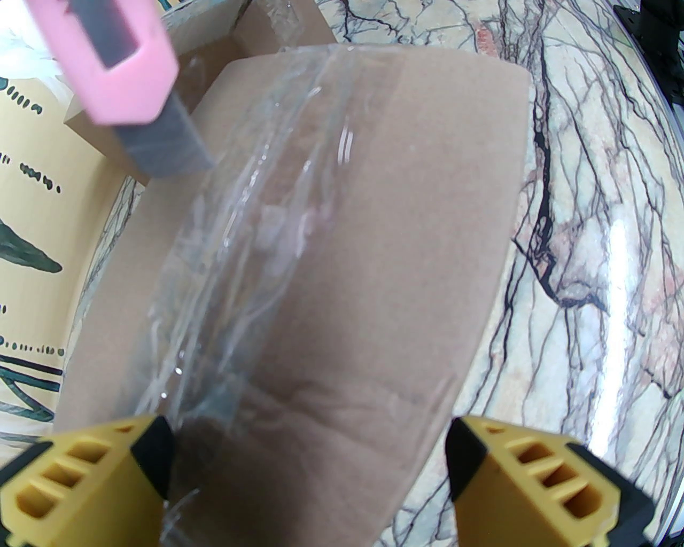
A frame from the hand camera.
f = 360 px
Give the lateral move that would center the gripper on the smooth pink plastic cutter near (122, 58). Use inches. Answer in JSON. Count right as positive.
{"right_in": -1.4}
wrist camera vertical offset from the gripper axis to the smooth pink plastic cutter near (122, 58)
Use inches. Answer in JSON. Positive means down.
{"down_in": -3.7}
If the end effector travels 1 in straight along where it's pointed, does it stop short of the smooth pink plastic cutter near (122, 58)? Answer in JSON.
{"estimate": false}
